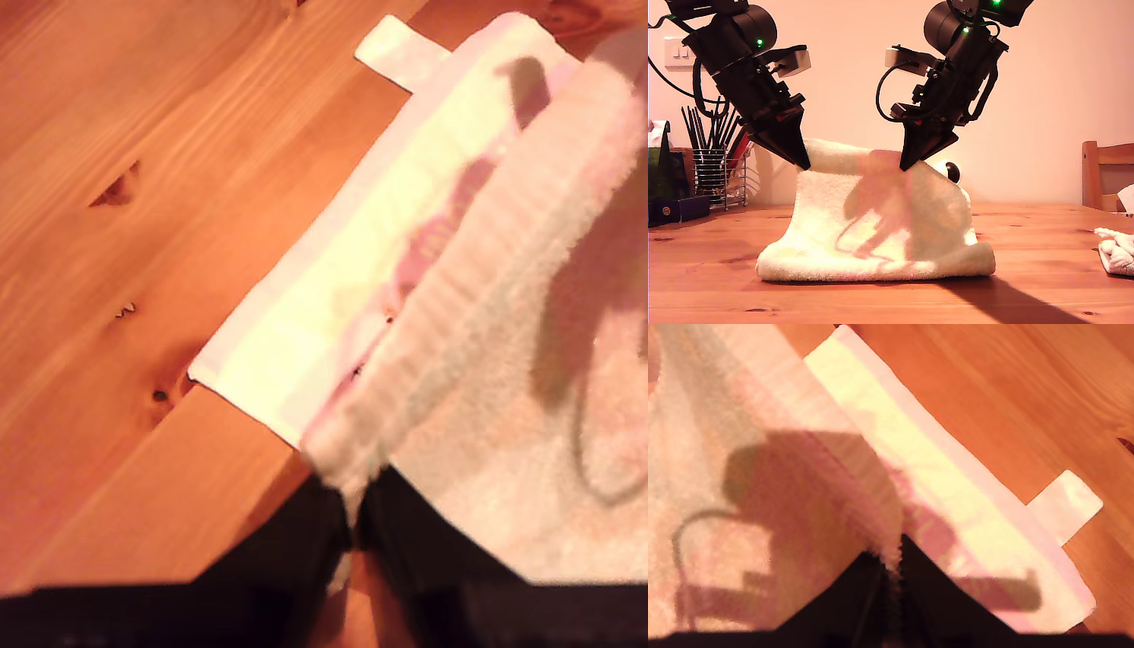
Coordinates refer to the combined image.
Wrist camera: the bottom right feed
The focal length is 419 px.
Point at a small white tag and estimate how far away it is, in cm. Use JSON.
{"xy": [1064, 504], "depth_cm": 24.4}
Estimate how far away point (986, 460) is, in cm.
25.2
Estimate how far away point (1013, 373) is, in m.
0.270
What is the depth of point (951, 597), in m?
0.091
